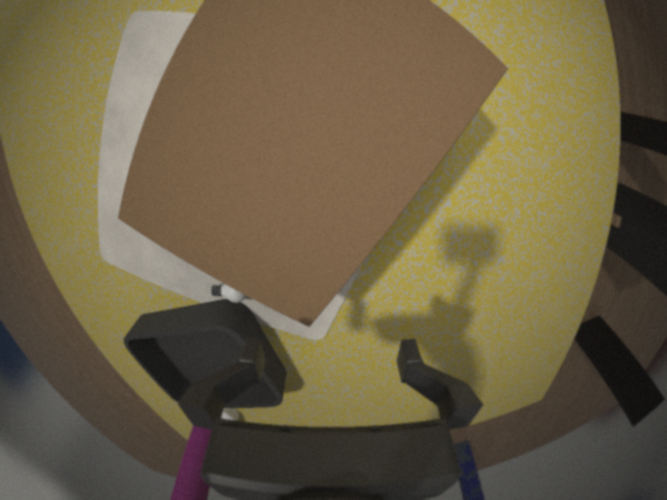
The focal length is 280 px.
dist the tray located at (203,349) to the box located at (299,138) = 301 millimeters
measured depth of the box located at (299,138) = 133 millimeters
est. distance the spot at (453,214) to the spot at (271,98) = 187 millimeters
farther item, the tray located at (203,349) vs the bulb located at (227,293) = the tray
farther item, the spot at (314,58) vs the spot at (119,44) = the spot at (119,44)
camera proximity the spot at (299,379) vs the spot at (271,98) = the spot at (271,98)
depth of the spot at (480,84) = 116 millimeters
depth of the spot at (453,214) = 238 millimeters
